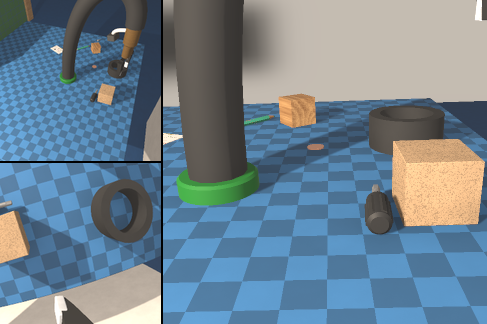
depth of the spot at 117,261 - 33.2 centimeters
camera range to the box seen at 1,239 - 20.8 centimeters
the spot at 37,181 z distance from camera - 26.4 centimeters
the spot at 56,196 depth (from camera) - 27.7 centimeters
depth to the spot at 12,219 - 20.8 centimeters
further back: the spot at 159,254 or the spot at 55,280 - the spot at 159,254
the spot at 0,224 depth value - 20.4 centimeters
